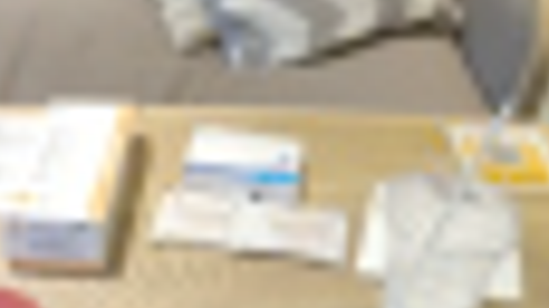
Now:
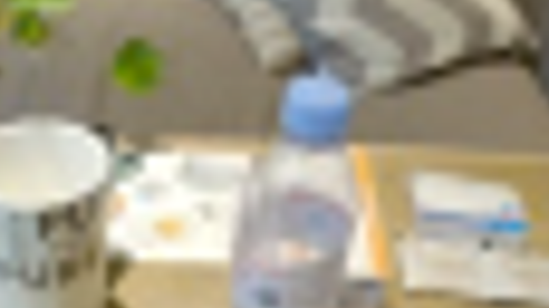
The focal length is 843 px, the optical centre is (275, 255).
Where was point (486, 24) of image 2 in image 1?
out of view
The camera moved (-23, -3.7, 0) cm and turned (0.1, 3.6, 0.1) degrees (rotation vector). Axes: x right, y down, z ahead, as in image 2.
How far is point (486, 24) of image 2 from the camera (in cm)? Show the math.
Match in image 1: out of view, so can't triangulate
Estimated depth ≈ 136.9 cm
